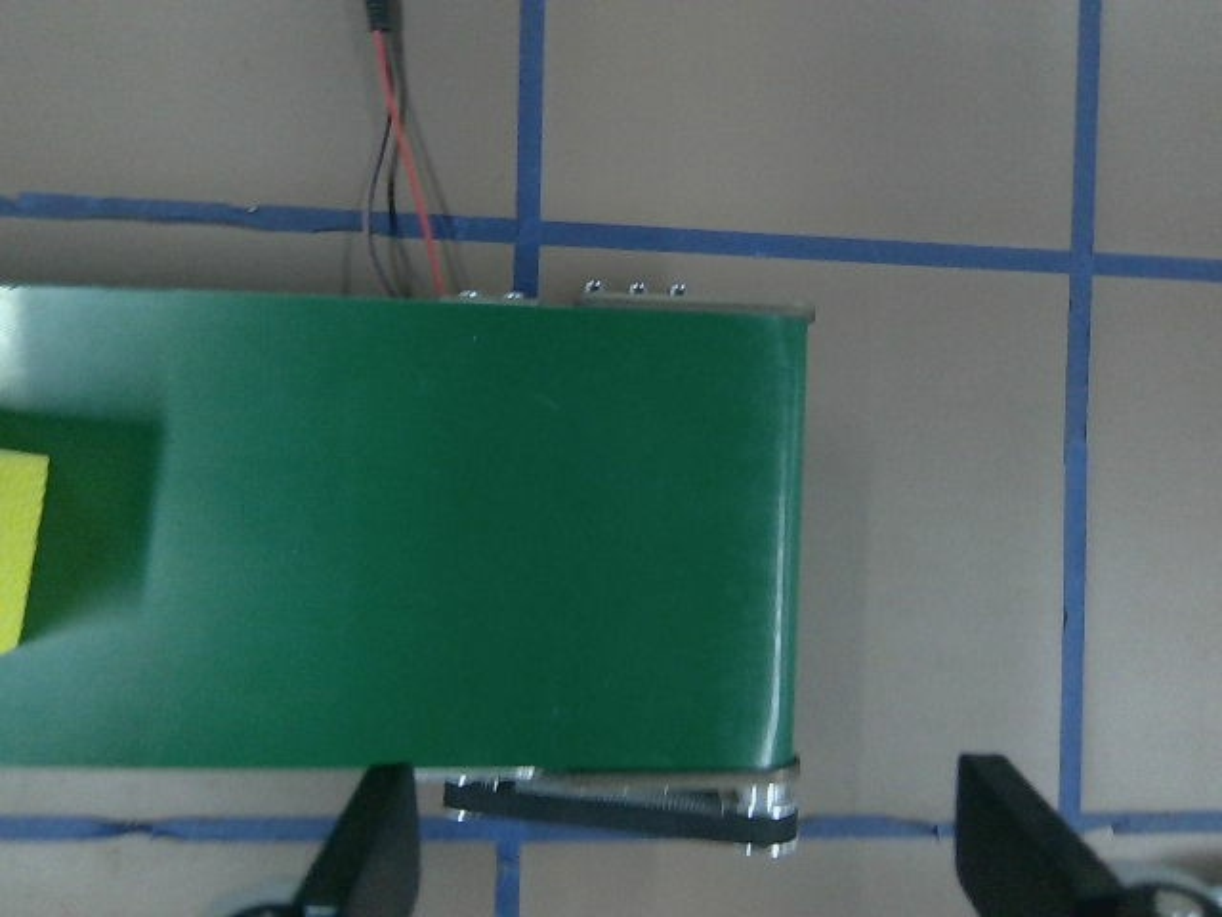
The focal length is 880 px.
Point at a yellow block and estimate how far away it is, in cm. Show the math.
Position in the image: (18, 545)
Opposite edges: (24, 453), (24, 629)
Size in the image = 629 − 453 = 176 px
Physical size ≈ 5.4 cm
Distance = focal length × physical size / size in the image = 880 × 5.4 / 176 = 27.0 cm
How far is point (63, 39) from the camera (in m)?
0.340
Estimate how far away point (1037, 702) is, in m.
0.378
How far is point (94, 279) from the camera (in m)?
0.342
